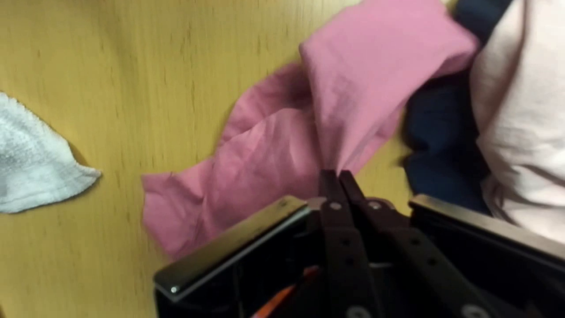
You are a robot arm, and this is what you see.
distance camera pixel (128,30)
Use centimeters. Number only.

28.1

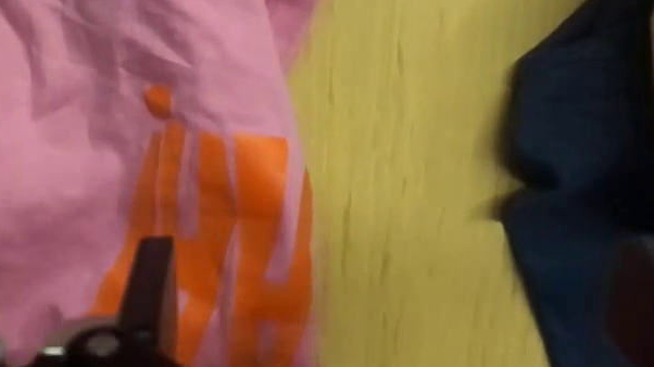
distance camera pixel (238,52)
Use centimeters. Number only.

25.0

